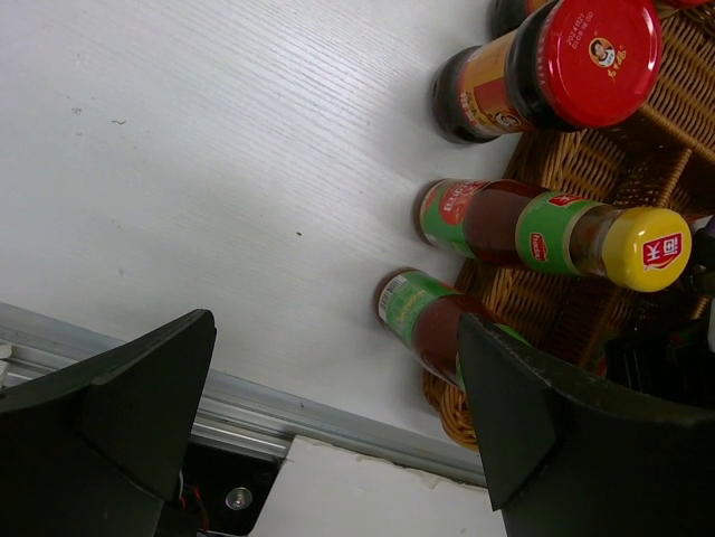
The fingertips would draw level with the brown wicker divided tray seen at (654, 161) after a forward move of 8 inches.
